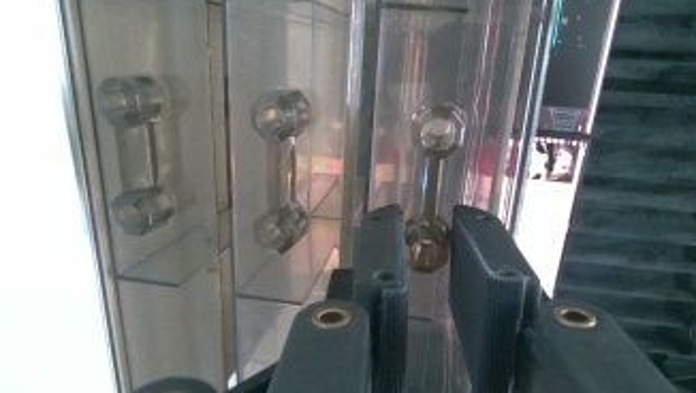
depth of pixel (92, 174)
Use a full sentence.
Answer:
The camera is separated from pixel (92, 174) by 0.098 m.
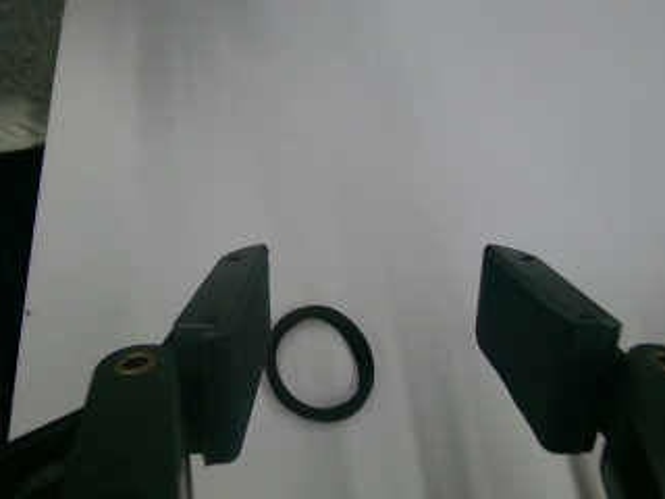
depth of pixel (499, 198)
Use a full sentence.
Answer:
The camera is separated from pixel (499, 198) by 0.247 m.
